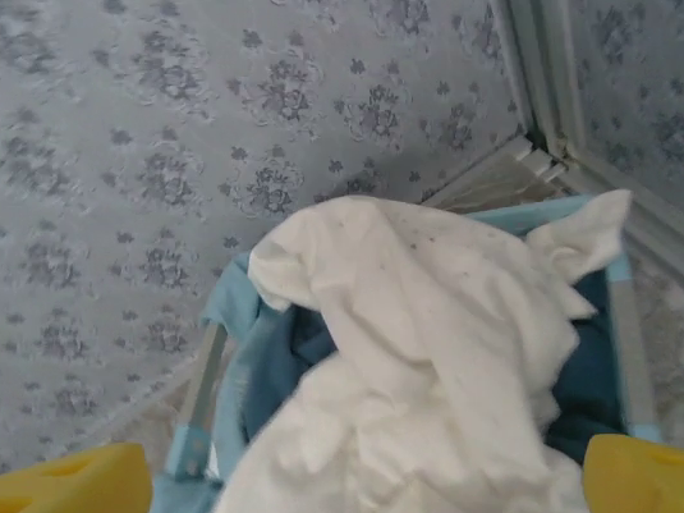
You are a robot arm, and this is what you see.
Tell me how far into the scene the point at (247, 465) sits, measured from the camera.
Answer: about 27.9 centimetres
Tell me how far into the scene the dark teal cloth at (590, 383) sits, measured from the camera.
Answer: about 26.5 centimetres
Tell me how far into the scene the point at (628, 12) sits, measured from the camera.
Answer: about 32.3 centimetres
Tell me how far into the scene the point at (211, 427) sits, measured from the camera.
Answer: about 35.2 centimetres
